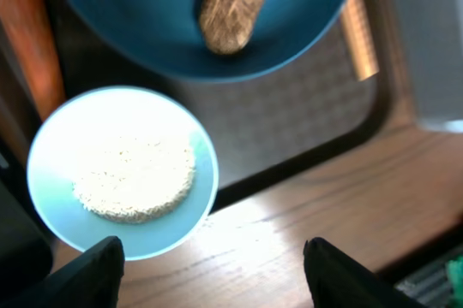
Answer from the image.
Operator: If you ran np.flipud on the photo, which side would the carrot appear on, left or right?
Robot: Left
Operator: For a person standing where the camera is and facing the same way, which hand, right or left, is nearer to the carrot?
Robot: Left
